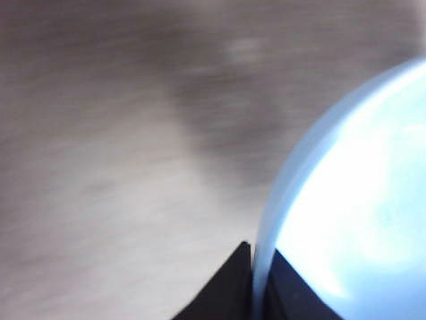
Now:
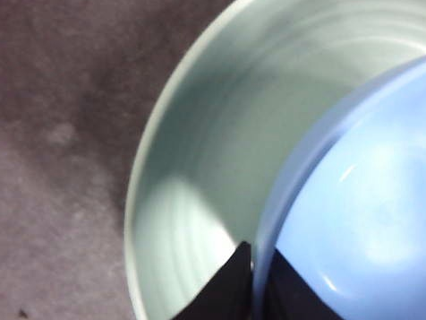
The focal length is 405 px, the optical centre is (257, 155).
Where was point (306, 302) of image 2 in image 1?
on the gripper
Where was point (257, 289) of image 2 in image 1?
on the gripper
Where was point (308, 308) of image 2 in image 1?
on the gripper
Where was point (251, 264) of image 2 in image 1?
on the gripper
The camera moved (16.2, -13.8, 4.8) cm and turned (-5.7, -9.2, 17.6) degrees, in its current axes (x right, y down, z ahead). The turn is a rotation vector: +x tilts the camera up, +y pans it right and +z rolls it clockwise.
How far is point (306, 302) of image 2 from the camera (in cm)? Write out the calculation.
In image 1: it moves with the camera, so can't triangulate
Depth by eye ≈ 8.6 cm
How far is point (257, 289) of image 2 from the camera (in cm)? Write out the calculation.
In image 1: it moves with the camera, so can't triangulate
Depth by eye ≈ 9.6 cm
